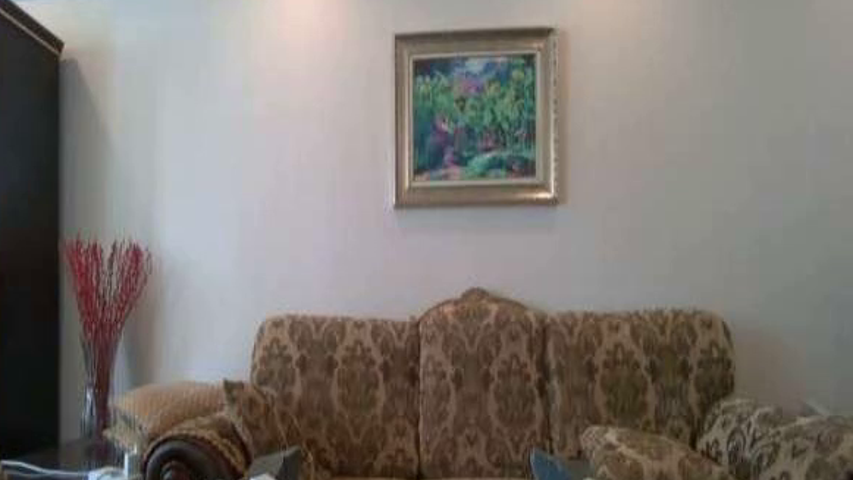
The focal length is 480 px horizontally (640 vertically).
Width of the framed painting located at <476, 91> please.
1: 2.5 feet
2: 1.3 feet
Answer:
1
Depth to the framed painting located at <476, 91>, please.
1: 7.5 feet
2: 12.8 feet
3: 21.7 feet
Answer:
1
